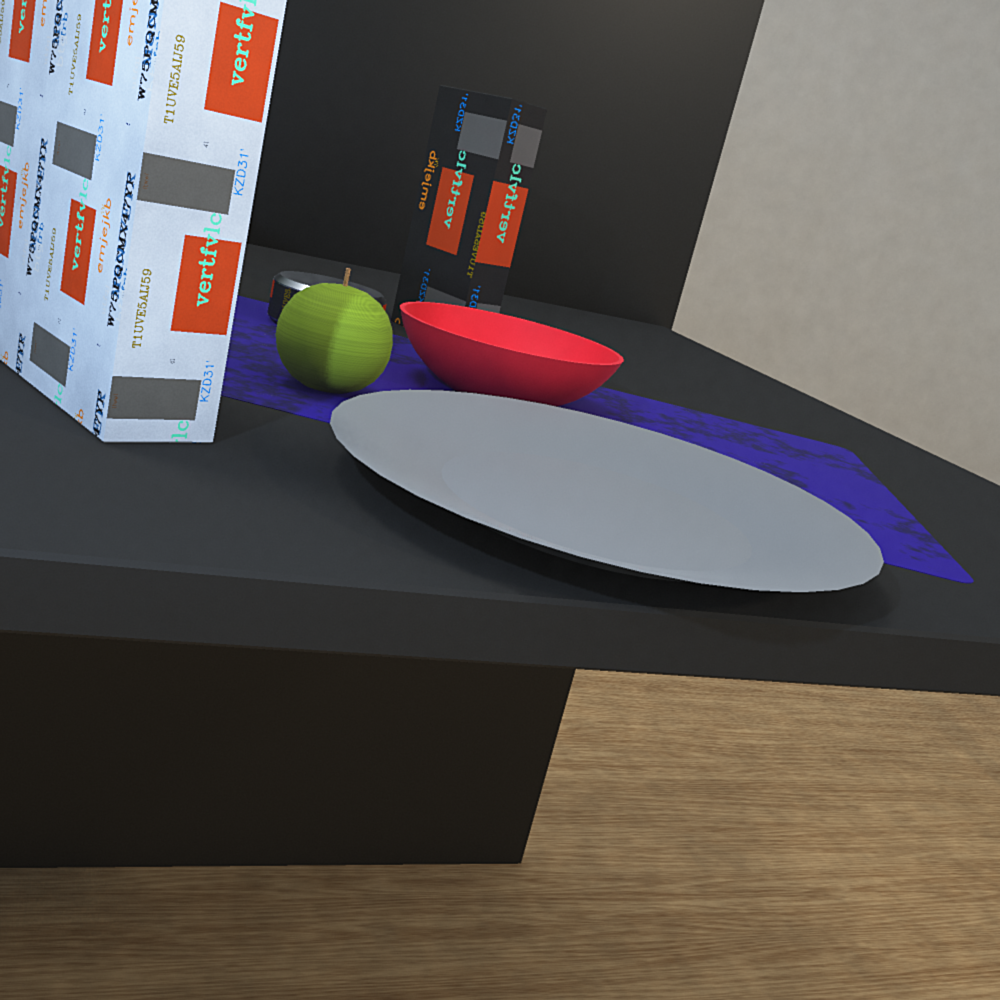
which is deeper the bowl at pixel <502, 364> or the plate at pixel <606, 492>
The bowl
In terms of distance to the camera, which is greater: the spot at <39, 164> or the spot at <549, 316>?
The spot at <549, 316>
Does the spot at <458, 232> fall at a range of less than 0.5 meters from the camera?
No
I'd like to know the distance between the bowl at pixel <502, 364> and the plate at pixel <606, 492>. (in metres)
About 0.150 meters
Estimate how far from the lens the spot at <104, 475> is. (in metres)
About 0.438 meters
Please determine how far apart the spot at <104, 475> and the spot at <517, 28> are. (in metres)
About 0.971 meters
